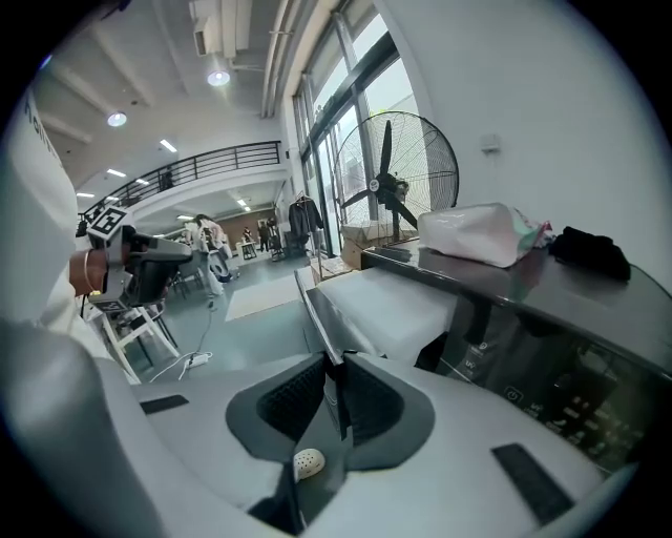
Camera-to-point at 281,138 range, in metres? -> 3.89
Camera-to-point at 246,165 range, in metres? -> 3.90
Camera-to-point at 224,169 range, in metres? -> 3.65
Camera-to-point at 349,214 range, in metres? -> 2.46
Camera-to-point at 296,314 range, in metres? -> 1.70
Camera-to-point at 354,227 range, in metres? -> 1.41
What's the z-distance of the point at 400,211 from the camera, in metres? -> 0.75
